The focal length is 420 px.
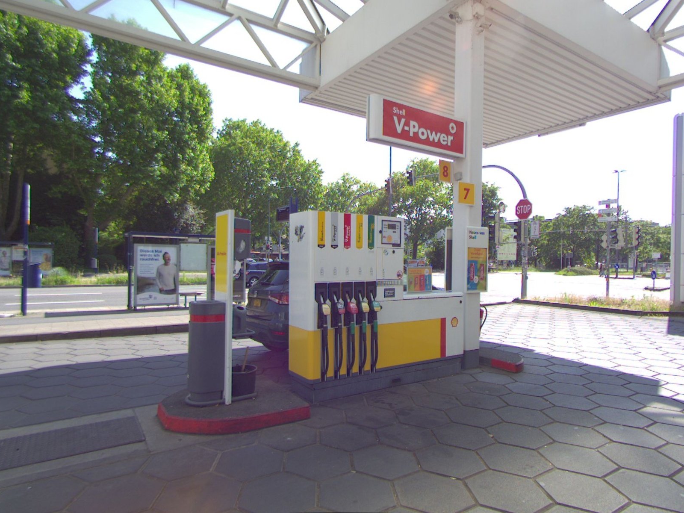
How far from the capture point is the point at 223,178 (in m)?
52.6

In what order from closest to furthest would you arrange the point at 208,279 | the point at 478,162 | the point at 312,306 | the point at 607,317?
the point at 312,306, the point at 478,162, the point at 607,317, the point at 208,279

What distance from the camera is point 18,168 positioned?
34.5 m

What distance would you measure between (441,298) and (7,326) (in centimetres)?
894

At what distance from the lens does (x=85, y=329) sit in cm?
804

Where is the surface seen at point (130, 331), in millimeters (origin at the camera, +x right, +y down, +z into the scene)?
(-4158, 1424, 8270)

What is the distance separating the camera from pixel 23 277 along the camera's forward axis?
11.5 metres

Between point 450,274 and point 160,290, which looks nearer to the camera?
point 450,274

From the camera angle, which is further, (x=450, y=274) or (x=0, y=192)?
(x=0, y=192)

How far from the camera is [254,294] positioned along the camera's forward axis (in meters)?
6.19

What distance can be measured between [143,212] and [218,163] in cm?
1329

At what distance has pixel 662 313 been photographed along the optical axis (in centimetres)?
1163

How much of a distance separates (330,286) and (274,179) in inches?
2377

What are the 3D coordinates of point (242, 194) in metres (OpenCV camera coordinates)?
(-12.91, -7.68, 54.73)

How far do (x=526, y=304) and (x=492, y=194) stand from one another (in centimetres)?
5870

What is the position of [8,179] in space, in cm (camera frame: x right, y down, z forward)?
(-3035, -672, 3844)

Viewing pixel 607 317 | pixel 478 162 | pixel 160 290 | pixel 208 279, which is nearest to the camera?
pixel 478 162

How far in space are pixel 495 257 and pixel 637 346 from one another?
228 ft

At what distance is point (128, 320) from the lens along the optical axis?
9.75 meters

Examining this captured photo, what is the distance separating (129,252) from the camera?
12988 mm

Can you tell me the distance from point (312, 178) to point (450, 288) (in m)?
54.3

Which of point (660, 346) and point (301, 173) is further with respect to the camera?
point (301, 173)

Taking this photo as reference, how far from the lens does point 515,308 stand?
12720 mm
